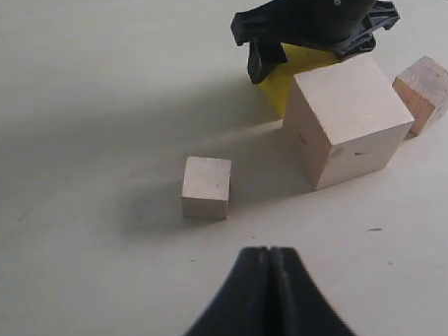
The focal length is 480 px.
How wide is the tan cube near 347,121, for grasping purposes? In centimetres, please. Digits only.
10.2
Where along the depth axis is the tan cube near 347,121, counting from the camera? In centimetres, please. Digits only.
40.1
